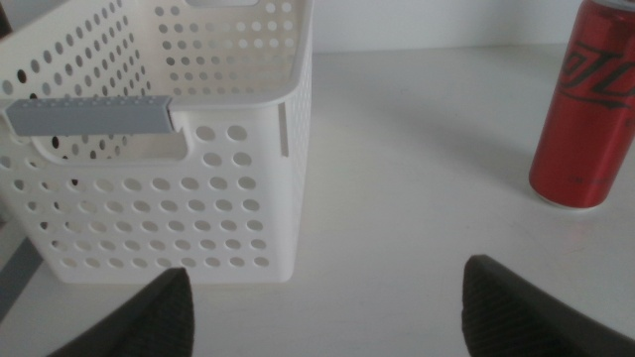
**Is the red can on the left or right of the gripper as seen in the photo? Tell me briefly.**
Right!

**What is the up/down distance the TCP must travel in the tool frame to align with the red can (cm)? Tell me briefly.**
Should be 0.2 cm up.

